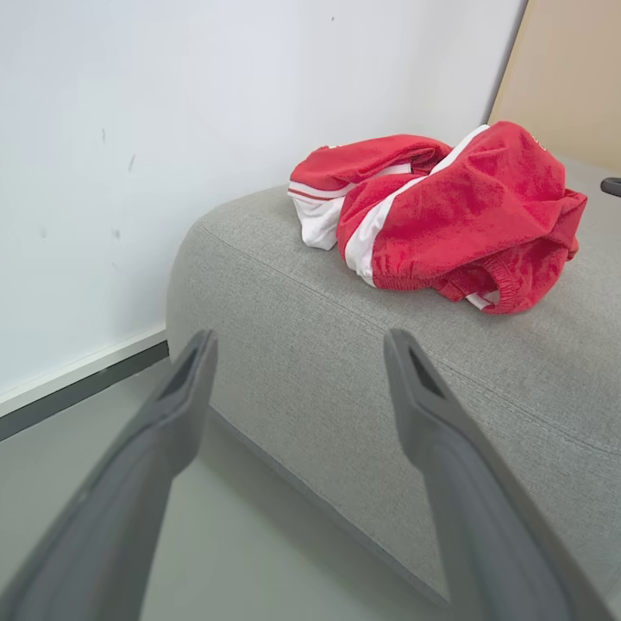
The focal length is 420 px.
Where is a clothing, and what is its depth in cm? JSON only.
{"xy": [453, 221], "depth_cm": 35.4}
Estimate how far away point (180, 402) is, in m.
0.088
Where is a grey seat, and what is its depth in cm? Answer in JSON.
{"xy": [567, 372], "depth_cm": 33.3}
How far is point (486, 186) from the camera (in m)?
0.340
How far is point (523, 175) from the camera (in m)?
0.370
